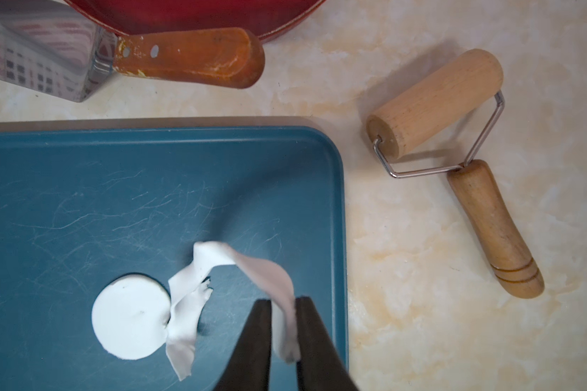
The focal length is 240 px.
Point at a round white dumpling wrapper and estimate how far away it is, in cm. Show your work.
Location: (130, 309)
Edge pixels: (91, 311), (167, 322)
Size in pixels = √((167 - 91)² + (322 - 311)²) = 77 px
Physical size ≈ 6.2 cm
Depth = focal length × physical size / size in pixels = 240 × 6.2 / 77 = 19.3 cm
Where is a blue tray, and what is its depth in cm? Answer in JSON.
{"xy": [67, 209], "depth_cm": 19.6}
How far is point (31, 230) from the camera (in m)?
0.196
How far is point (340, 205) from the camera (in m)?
0.198
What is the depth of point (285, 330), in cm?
8.2
